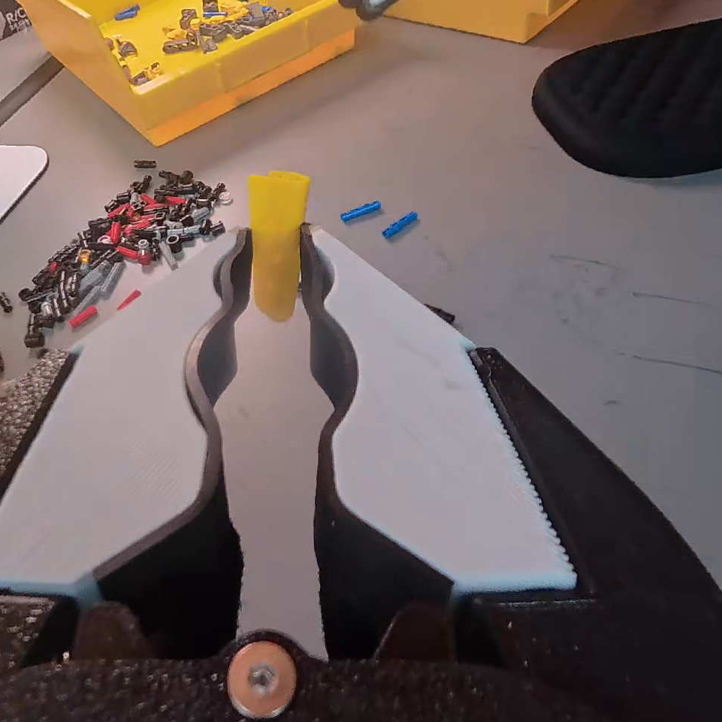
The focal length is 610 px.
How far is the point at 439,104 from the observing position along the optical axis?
41.2cm

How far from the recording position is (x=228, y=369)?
4.24 inches

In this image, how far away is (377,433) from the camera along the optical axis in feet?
0.277

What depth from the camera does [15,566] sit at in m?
0.063

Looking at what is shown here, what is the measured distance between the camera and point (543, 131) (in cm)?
38.3

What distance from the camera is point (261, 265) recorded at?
0.487ft

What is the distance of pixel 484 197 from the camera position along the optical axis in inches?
13.74

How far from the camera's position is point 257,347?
0.972 ft
